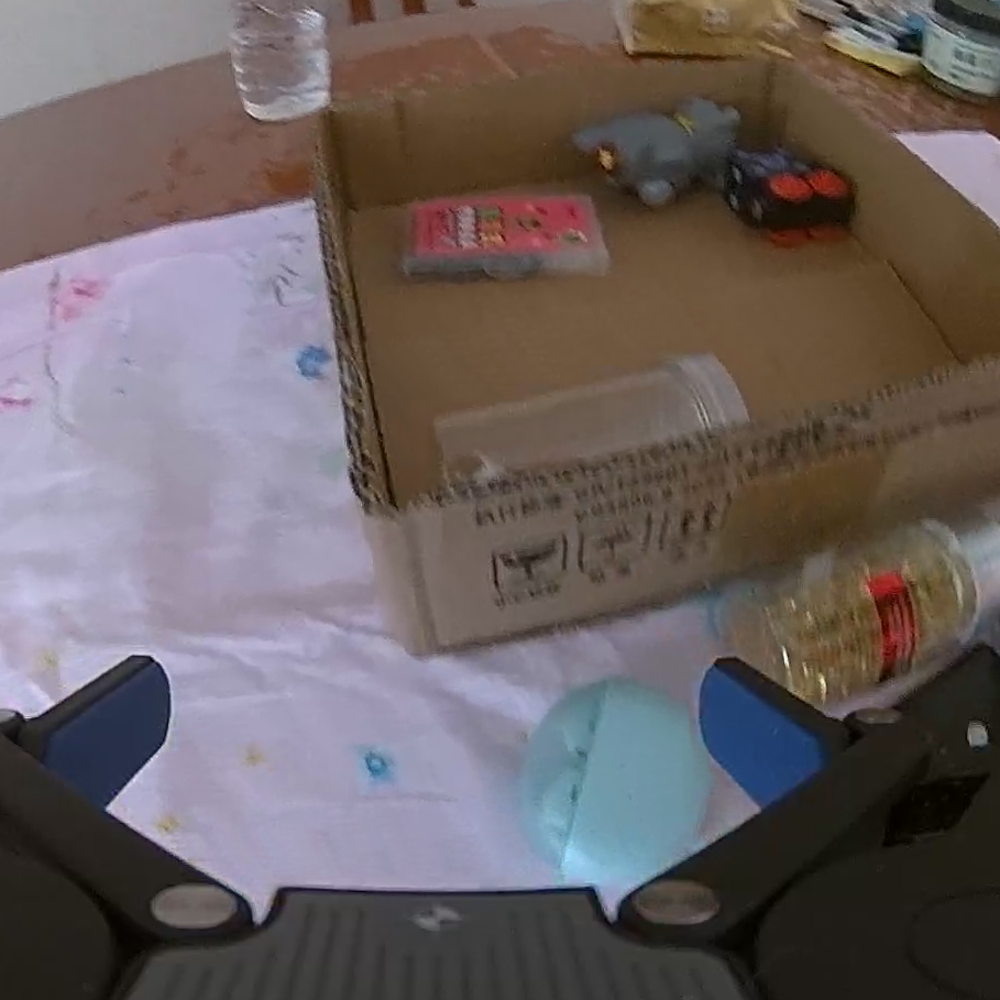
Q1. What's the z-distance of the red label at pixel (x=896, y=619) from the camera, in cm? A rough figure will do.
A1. approximately 20 cm

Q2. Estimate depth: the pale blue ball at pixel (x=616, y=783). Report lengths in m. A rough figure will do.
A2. approximately 0.20 m

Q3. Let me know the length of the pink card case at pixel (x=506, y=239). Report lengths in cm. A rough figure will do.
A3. approximately 8 cm

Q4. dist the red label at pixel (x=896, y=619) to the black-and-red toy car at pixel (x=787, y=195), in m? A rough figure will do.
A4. approximately 0.21 m

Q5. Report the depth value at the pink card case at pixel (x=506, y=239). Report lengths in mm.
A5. approximately 342 mm

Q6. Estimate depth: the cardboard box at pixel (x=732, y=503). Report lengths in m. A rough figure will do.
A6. approximately 0.21 m

